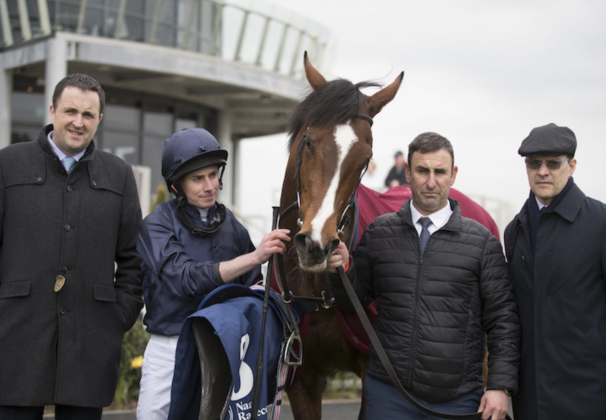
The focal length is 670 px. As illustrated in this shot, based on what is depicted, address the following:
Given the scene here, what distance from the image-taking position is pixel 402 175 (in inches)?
529

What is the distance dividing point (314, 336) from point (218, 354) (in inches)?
23.7

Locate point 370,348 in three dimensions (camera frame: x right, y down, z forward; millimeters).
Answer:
(298, 608, 2954)

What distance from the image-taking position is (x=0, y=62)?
38.6 ft

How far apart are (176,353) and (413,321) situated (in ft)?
3.21

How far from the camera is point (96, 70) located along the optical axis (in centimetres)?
1223

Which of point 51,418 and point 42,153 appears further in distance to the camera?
point 51,418

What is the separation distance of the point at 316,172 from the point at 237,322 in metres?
0.69

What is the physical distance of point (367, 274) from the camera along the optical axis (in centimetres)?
297

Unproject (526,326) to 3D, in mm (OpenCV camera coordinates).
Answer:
(909, 475, 2729)

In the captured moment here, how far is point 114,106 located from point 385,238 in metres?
11.5

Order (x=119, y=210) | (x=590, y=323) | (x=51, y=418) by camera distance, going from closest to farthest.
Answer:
(x=590, y=323), (x=119, y=210), (x=51, y=418)

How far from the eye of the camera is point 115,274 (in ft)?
10.2

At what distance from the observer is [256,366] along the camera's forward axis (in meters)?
2.78

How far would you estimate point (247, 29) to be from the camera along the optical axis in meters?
12.4

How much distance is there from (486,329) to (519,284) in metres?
0.23

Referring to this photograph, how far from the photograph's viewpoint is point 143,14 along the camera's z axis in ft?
39.3

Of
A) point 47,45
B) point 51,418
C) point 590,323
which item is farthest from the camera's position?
point 47,45

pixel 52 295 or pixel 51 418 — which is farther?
pixel 51 418

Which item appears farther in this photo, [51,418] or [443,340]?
[51,418]

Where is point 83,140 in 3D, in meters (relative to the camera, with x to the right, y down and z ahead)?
(-0.96, -0.30, 2.91)

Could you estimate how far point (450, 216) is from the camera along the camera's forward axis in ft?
9.36

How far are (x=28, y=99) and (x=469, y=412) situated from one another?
39.1 feet
